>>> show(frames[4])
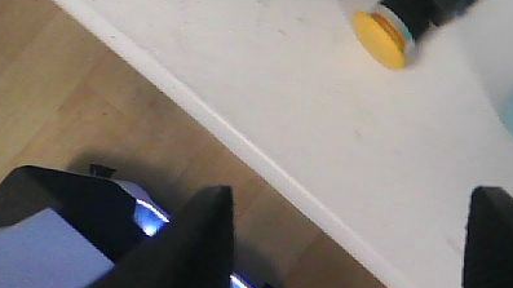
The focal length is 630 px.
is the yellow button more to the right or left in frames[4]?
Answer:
right
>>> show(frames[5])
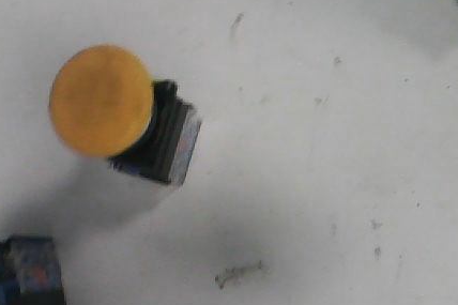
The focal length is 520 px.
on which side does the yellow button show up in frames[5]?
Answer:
left
